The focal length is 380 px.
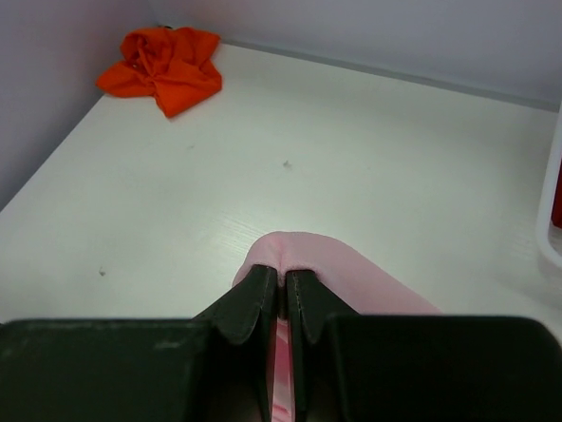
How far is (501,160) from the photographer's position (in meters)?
0.59

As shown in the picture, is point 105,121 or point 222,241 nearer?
point 222,241

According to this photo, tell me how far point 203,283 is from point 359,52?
0.53 metres

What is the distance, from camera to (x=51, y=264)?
635 mm

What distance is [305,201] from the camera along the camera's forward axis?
24.17 inches

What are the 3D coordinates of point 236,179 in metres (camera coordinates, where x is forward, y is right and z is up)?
(0.658, -0.077, 0.056)

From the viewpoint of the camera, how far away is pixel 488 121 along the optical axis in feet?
2.07

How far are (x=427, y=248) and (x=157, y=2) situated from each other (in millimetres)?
822

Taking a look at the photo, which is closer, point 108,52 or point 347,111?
point 347,111

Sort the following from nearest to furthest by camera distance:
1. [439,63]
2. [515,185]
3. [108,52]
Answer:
[515,185], [439,63], [108,52]

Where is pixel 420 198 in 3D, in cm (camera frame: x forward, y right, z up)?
(58.3, 21.7, 2.0)

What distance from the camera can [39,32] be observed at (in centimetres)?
69.8

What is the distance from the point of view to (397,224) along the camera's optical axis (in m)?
0.57

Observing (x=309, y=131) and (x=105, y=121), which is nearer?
(x=309, y=131)

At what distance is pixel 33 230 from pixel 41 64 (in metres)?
0.33

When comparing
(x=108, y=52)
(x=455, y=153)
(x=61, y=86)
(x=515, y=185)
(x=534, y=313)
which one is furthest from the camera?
(x=108, y=52)

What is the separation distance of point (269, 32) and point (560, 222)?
0.64m

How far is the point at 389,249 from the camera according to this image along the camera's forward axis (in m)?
0.55

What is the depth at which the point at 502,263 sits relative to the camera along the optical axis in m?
0.52

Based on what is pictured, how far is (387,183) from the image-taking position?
605 millimetres

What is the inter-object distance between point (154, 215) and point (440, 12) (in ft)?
1.92

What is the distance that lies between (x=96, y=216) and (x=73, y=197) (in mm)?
75

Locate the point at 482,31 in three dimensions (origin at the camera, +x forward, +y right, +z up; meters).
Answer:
(0.593, 0.326, 0.289)
